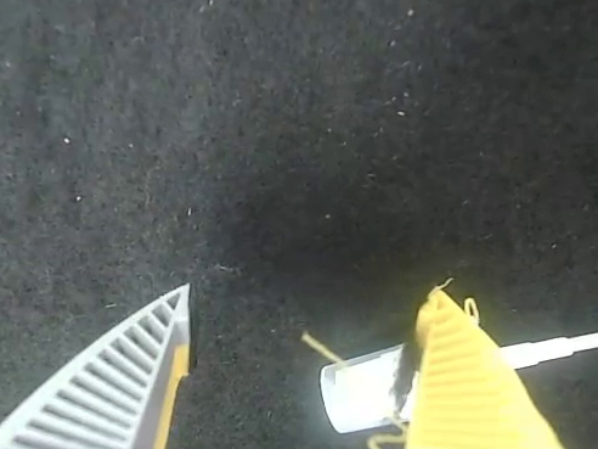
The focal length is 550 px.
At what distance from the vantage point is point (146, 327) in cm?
10.9

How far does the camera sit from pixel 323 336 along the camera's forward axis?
14.9 centimetres

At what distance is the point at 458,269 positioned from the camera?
14.5 centimetres

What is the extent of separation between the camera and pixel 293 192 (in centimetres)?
13.5

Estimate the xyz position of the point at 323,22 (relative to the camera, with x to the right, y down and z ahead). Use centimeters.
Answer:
(0.5, -4.4, 12.2)

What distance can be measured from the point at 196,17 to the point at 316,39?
2.7 cm

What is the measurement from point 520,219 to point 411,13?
0.057m

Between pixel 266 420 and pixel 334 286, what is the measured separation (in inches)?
1.79

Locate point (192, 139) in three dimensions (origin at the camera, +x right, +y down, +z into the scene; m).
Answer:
(-0.025, -0.020, 0.128)

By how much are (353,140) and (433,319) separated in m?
0.044

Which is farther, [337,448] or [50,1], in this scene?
[337,448]

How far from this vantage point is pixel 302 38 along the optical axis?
4.85 inches

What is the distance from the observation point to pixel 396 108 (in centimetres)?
13.0

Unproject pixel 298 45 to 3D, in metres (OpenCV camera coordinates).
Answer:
(0.000, -0.040, 0.124)

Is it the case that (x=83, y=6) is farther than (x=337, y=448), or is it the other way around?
(x=337, y=448)

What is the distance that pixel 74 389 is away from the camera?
9.0 cm

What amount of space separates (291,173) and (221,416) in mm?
73

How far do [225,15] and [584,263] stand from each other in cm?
10.7

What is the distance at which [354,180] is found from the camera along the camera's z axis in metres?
0.135

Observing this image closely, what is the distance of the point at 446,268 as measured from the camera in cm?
14.4
